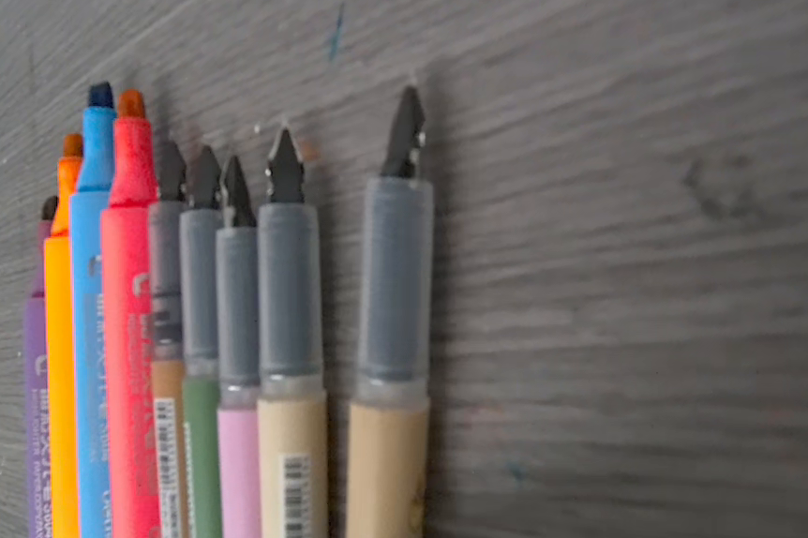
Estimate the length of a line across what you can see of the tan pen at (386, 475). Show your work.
Actual size ~ 1.2 cm
Endpoints: (347, 474), (427, 477)
Size in the image = sqrt((427 - 347)**2 + (477 - 474)**2) = 80 px
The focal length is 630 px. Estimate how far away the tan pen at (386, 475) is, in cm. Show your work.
Depth = focal length * actual size / size in the image = 630 * 1.2 / 80 = 9.4 cm
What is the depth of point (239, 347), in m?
0.11
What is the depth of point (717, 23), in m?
0.07
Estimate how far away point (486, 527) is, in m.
0.09
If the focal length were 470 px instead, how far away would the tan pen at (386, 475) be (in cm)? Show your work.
Depth = focal length * actual size / size in the image = 470 * 1.2 / 80 = 7.0 cm
